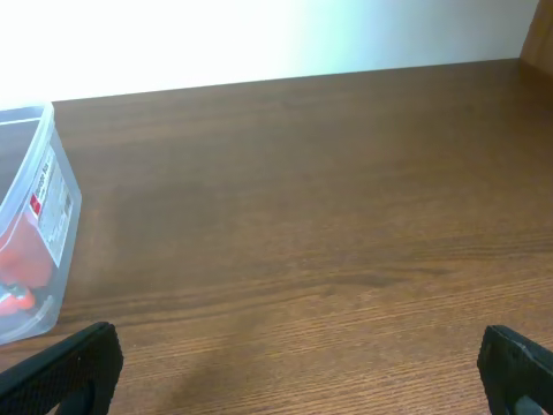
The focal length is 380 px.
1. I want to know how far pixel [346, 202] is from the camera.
I'd say 364 mm.
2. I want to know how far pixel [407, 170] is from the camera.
I'd say 402 mm.
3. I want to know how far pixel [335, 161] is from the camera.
I'd say 419 mm.
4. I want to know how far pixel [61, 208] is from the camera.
I'd say 294 mm.
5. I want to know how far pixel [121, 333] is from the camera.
I'd say 269 mm.
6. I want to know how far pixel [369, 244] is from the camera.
I'd say 320 mm.
